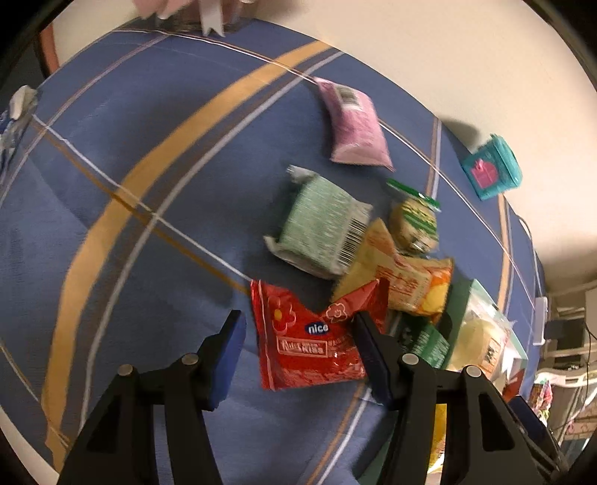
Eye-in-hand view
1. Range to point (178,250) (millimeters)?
137 mm.
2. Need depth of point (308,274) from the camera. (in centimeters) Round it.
16 cm.
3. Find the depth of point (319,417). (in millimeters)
139 mm.
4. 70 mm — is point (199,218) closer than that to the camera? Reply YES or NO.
NO.
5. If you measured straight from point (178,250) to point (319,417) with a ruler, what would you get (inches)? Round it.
6 in.
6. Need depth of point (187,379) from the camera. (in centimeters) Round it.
6 cm.
